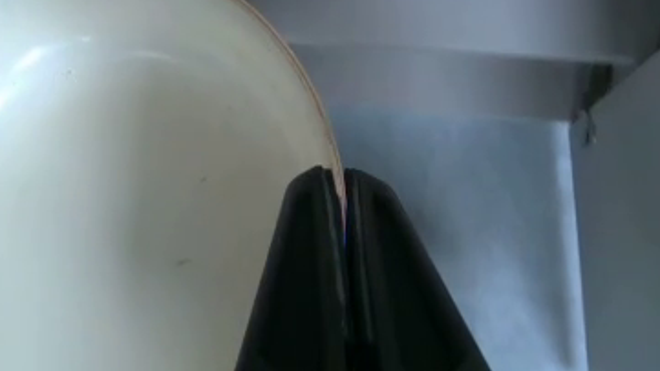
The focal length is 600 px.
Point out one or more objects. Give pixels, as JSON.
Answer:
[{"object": "shallow bowl", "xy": [59, 225]}]

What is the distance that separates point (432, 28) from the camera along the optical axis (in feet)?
1.889

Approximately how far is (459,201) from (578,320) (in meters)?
0.244

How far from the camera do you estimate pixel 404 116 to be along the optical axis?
937mm

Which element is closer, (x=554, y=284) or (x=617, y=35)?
(x=617, y=35)

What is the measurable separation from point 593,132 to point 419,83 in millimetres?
254

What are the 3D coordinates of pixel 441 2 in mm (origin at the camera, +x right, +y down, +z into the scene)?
(104, -171, 576)

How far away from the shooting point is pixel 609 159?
0.620 m

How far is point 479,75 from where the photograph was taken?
84.3 centimetres

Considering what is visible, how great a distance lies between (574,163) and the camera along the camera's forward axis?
2.550 feet

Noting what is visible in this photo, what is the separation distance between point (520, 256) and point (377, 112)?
0.307 m

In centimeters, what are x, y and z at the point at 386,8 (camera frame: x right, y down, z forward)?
(5.4, -17.0, 58.8)

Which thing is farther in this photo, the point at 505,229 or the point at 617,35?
the point at 505,229

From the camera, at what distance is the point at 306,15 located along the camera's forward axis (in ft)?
1.991

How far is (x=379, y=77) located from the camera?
87.4 cm

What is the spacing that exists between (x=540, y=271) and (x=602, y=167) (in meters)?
0.304

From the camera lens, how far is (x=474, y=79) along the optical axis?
33.27 inches
